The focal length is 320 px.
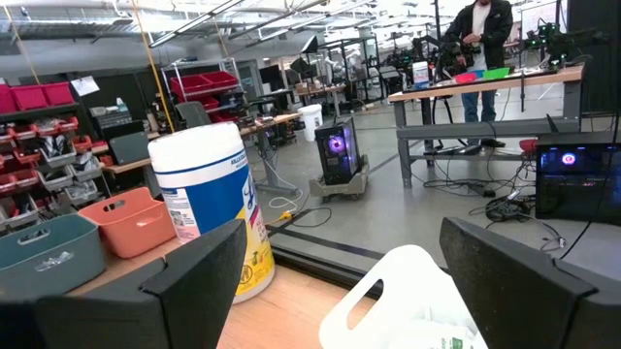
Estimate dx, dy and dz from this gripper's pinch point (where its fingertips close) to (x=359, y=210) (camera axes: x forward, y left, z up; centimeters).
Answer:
(213.7, -33.3, -23.2)

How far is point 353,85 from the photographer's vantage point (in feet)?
14.382

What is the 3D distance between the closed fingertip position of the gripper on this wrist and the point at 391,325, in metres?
0.242

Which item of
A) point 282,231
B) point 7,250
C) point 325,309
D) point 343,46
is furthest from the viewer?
point 343,46

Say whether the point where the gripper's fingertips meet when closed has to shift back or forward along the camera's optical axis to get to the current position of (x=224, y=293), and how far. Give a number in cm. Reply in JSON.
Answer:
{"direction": "back", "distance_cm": 2.1}

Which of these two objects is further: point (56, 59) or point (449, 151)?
point (56, 59)

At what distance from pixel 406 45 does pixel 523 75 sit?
10.836ft

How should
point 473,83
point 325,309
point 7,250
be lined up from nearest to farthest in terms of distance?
point 325,309 → point 7,250 → point 473,83

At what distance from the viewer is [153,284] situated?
0.201 feet

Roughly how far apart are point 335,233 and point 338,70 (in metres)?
3.024

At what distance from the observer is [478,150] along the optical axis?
228.4 cm

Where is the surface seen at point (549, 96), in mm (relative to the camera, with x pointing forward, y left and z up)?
(2774, -2127, 709)

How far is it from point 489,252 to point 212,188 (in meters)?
0.293

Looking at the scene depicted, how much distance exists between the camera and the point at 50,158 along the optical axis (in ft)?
5.168

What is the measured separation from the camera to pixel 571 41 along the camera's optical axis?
167.9cm

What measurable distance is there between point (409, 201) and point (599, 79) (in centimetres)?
170.0

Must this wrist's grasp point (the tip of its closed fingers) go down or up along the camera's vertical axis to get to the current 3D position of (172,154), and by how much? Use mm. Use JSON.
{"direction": "up", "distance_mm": 40}

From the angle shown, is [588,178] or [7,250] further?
[588,178]

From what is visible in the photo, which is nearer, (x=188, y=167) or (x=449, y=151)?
(x=188, y=167)

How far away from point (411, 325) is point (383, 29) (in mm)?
4830

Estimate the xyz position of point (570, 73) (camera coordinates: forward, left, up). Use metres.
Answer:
(1.372, -1.142, 0.453)

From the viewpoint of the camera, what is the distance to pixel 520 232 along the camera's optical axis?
183.8cm

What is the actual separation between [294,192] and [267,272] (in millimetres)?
2230

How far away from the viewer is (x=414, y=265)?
0.986ft

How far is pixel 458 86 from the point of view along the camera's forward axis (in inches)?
63.06

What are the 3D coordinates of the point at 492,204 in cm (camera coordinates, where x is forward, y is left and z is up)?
(208.4, -120.8, -18.9)

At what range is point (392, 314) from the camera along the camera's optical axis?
30.4cm
